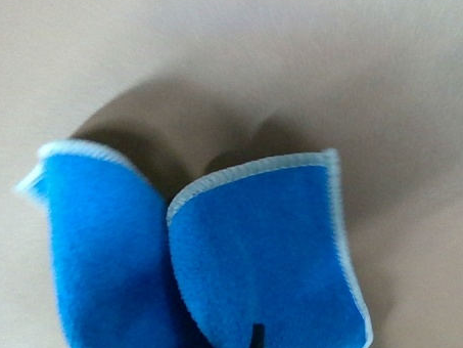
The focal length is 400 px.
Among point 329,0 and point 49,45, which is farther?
point 49,45

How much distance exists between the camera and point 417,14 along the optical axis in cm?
14.3

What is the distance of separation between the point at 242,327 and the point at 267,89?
0.315 feet

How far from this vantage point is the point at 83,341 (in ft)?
0.450

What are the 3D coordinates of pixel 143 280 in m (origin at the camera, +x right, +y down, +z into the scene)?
(-0.034, 0.041, 0.154)

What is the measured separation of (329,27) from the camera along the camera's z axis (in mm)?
152

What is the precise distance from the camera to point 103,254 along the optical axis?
0.151 m

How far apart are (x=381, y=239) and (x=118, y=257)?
0.121 metres

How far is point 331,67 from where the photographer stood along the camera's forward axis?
159mm

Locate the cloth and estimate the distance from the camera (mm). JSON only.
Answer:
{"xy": [249, 258], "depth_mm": 160}

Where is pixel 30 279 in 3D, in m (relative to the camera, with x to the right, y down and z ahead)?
(-0.128, 0.067, 0.260)

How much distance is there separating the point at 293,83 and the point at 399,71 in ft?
0.139

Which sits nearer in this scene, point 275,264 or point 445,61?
point 445,61

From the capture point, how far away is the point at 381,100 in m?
0.159

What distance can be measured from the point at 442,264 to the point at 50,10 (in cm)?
21.3

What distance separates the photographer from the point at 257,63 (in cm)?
16.5

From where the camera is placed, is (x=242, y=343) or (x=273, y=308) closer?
(x=242, y=343)

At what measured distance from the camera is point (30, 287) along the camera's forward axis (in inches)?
10.38
